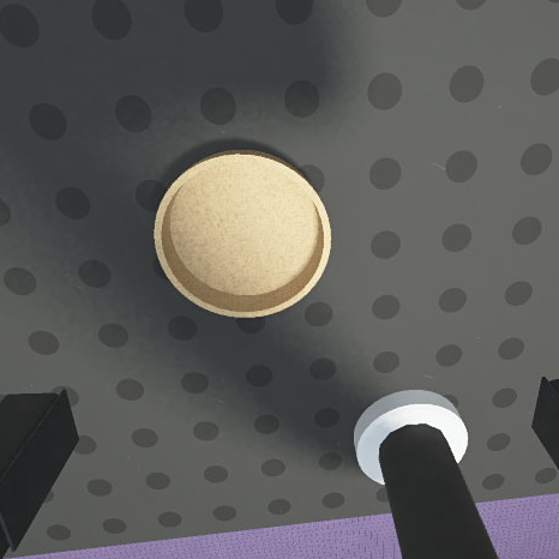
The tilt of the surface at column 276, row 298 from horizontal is 85°.
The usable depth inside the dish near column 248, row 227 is 0.8 in.
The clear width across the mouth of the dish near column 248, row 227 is 3.8 in.
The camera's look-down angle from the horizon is 64°.
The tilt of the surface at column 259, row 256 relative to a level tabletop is 0°.
